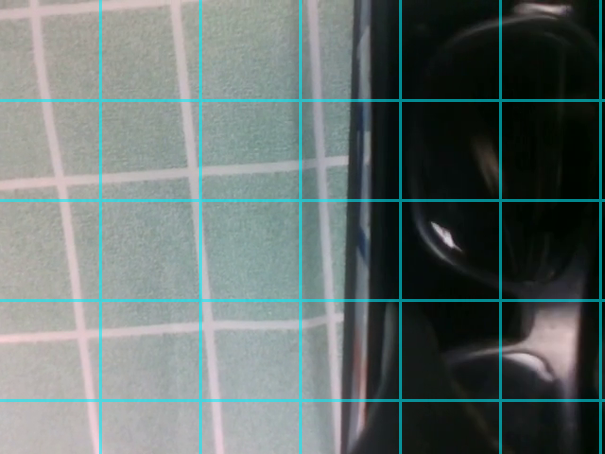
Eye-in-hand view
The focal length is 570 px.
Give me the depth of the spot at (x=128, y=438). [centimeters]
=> 19.3
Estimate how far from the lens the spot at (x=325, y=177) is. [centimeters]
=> 17.8
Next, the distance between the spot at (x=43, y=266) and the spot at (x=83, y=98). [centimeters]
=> 5.4
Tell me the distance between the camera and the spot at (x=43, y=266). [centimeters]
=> 18.4
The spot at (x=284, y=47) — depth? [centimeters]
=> 17.1
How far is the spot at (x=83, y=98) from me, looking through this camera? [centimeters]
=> 17.5
